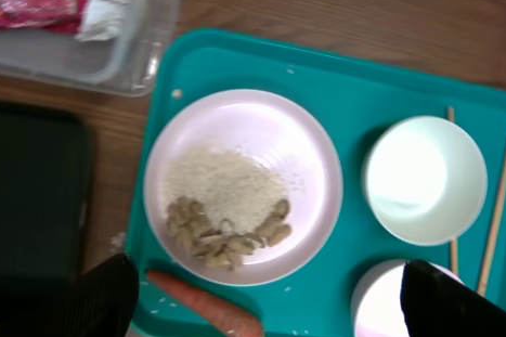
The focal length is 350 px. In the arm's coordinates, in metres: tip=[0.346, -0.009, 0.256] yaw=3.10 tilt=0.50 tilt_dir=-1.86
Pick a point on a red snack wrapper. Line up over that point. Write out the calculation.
Red snack wrapper: pixel (1, 1)
Going straight down, the gripper lands at: (236, 190)
Error right in the picture ~ -0.202 m
Error up in the picture ~ 0.163 m
Picture right, in the arm's axes = (cos(yaw), sin(yaw)) = (cos(3.10), sin(3.10)) = (-0.999, 0.042)
Picture up, in the arm's axes = (-sin(yaw), cos(yaw)) = (-0.042, -0.999)
Move = error right * picture right + error up * picture up = -0.202 * (-0.999, 0.042) + 0.163 * (-0.042, -0.999) = (0.195, -0.171) m
Target = tip + move = (0.346, -0.009) + (0.195, -0.171) = (0.541, -0.180) m
Distance to move = sqrt(0.195**2 + (-0.171)**2) = 0.259 m
Lined up to begin with (within 0.02 m)? 0.259 >= 0.02, so no
